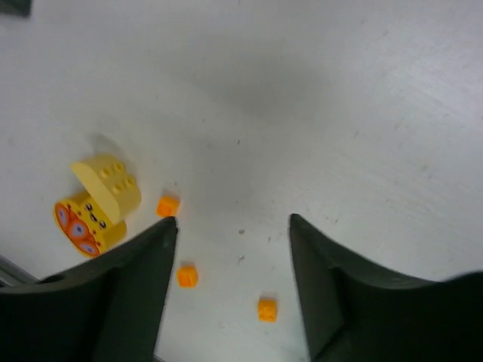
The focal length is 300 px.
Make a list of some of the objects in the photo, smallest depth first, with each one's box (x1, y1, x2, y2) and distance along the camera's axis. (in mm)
yellow toy block: [70, 155, 141, 224], 246 mm
orange cube: [156, 195, 180, 217], 258 mm
yellow toy block: [54, 191, 127, 257], 261 mm
yellow toy block: [258, 298, 278, 323], 270 mm
yellow toy block: [177, 265, 198, 288], 278 mm

